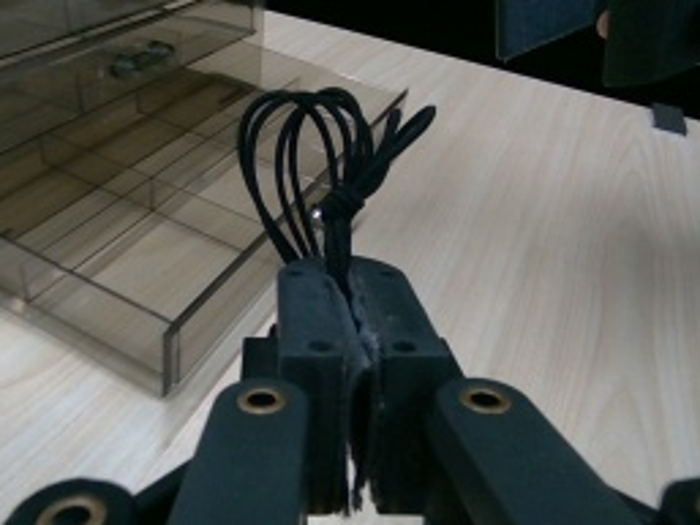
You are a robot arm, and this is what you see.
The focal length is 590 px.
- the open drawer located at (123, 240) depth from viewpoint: 24.1 cm
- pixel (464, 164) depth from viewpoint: 34.7 cm
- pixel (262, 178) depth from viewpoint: 29.7 cm
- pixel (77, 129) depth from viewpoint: 24.1 cm
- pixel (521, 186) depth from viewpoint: 33.6 cm
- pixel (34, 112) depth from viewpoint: 21.7 cm
